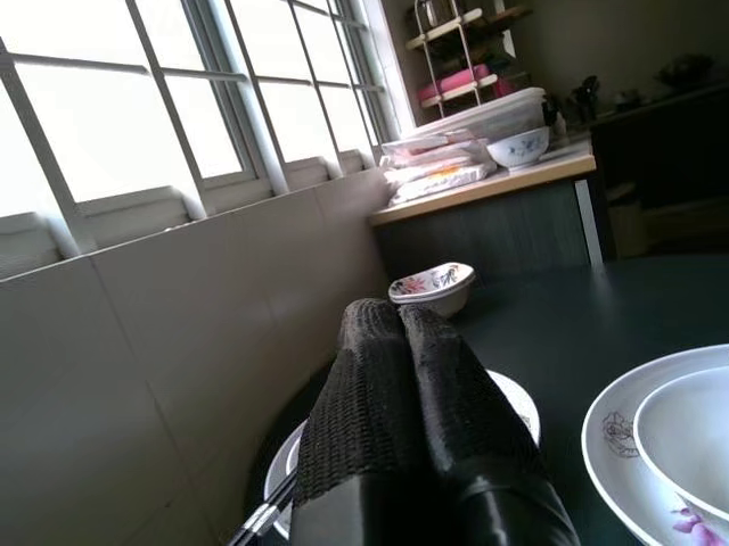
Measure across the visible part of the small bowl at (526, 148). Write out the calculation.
Physical size ≈ 9.5 cm
Opposite edges: (494, 159), (548, 141)
Size in pixels = sqrt((548 - 494)^2 + (159 - 141)^2) = 57 px
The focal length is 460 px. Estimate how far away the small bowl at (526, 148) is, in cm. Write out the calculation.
Distance from the camera = focal length * physical size / size in pixels = 460 * 9.5 / 57 = 76.7 cm
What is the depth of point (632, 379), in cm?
33.9
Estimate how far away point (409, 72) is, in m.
1.221
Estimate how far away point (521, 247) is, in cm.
79.3
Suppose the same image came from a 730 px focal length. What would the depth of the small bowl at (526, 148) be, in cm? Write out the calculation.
Distance from the camera = focal length * physical size / size in pixels = 730 * 9.5 / 57 = 121.7 cm
